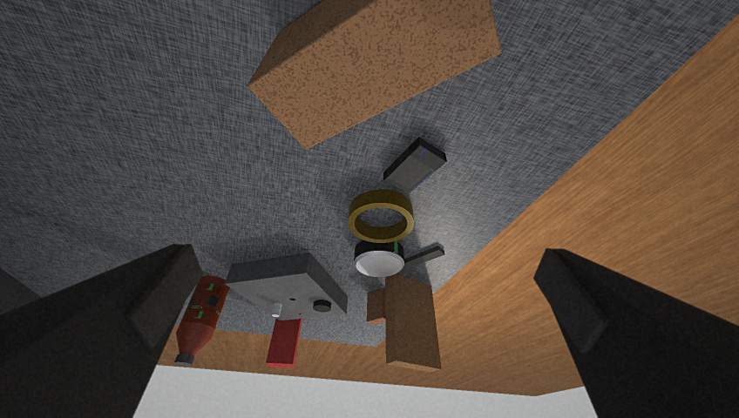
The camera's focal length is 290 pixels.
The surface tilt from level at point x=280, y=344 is 90 degrees.
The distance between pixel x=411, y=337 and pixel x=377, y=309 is 109 millimeters.
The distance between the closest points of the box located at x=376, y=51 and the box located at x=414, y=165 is 97 millimeters.
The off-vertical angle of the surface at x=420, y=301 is 0 degrees.
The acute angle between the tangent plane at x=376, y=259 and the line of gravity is 90 degrees.
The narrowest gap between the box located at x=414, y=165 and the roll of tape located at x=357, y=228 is 19 millimeters.
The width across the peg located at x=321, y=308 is 36 millimeters.
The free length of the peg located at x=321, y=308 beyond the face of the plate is 11 millimeters.
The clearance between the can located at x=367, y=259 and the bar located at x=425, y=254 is 14 millimeters.
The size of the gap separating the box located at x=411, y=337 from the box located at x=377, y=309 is 39 millimeters.
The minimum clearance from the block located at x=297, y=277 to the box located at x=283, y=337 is 30 millimeters.
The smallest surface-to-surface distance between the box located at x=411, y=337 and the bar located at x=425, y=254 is 13 millimeters.
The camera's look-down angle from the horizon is 40 degrees.
